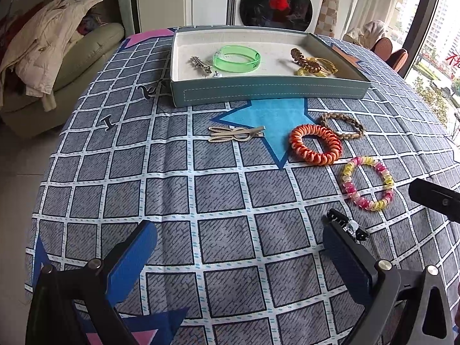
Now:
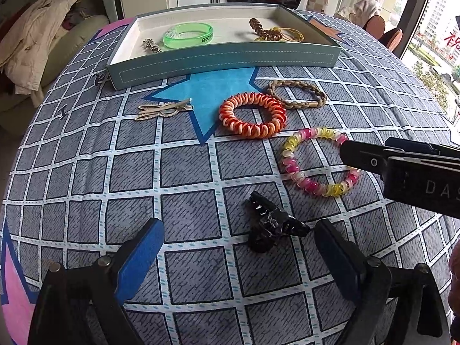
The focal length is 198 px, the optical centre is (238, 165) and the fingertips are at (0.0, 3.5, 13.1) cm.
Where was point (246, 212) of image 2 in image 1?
[323, 225]
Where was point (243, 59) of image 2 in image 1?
[295, 91]
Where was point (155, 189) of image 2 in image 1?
[248, 210]
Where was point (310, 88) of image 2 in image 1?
[351, 121]
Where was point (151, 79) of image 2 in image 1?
[214, 100]
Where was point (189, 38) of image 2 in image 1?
[240, 63]
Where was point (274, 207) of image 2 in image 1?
[348, 220]
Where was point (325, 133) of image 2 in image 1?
[368, 160]
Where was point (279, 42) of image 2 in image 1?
[323, 77]
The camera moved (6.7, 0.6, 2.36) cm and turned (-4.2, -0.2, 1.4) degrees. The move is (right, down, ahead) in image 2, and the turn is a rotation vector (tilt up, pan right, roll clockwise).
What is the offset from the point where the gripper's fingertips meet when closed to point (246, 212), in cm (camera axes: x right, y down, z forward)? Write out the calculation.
Match in image 1: (323, 225)
Lens distortion: too large to triangulate
Depth by eye: about 12.5 cm
Right of the camera = (x - centre x) * depth / focal length = (246 - 238) * 12.5 / 198 = 0.5 cm
Down from the camera = (y - centre y) * depth / focal length = (212 - 165) * 12.5 / 198 = 3.0 cm
From the fingertips = (right, down, depth) - fingertips = (0.5, 3.0, 12.5) - (0.0, 3.5, 13.1) = (0.5, -0.5, -0.6) cm
Would closing now pinch that exact spot? yes
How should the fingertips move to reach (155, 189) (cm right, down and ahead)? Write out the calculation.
Match in image 1: (248, 210)
Lens distortion: small
Without the rotation = (248, 210) rotated by (4.2, 0.2, -1.4) degrees = (249, 195)
Shift in x = 249 - 155 = 94 px
Pixels from centre = 249 - 238 = 11 px
Depth = (focal length * move right - pixels from centre * move ahead) / shift = (198 * 6.7 - 11 * 2.36) / 94 = (1326.6 - 25.96) / 94 = 1300.64 / 94 = 13.8 cm
Right of the camera: about -6.2 cm
Down from the camera: about 1.8 cm
From the fingertips = (right, down, depth) - fingertips = (-6.2, 1.8, 13.8) - (0.0, 3.5, 13.1) = (-6.2, -1.7, 0.7) cm
Would closing now pinch that exact spot? no
